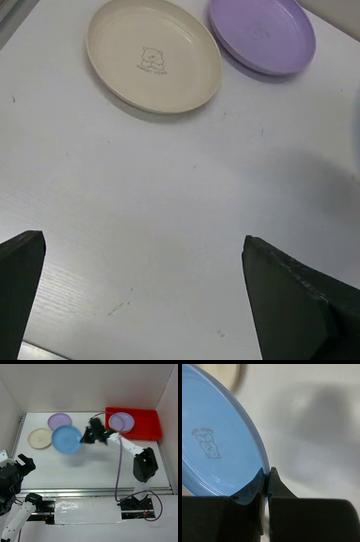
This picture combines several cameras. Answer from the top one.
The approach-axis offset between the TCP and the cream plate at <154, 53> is 16 in.
